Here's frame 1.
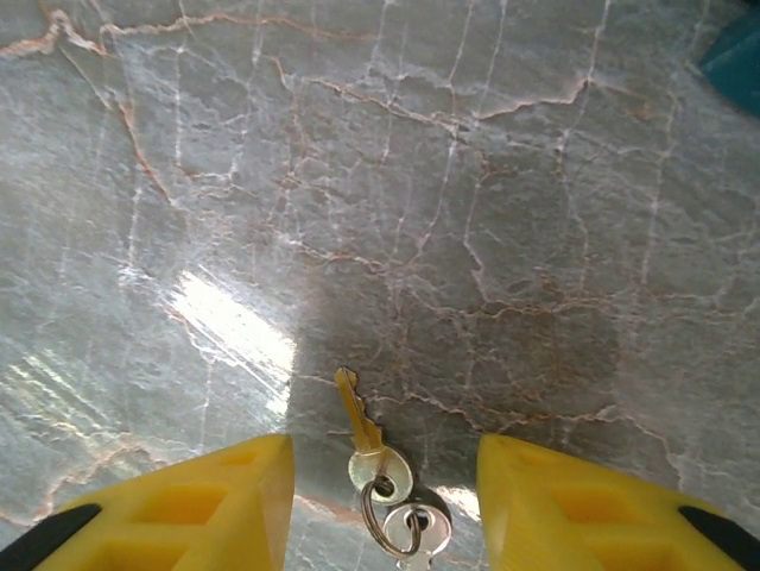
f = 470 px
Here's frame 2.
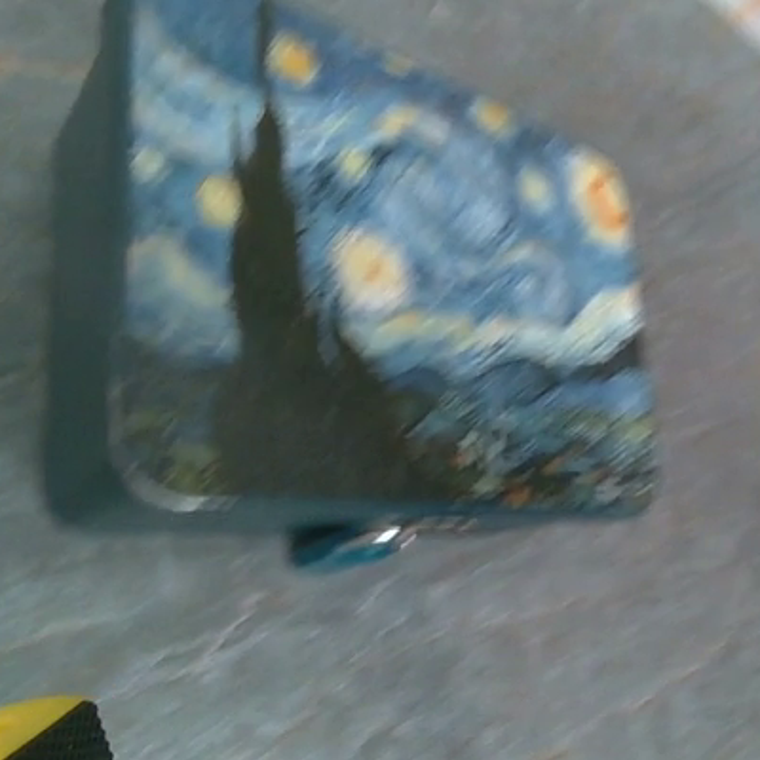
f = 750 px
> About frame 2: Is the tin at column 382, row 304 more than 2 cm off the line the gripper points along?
Yes.
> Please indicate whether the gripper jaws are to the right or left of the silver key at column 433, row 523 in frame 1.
Left.
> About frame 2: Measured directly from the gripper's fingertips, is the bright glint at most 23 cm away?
Yes.
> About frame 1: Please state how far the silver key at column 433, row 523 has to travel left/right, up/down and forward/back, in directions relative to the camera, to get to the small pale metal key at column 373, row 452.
1.3 cm left, then 1.5 cm up, then 0.1 cm back.
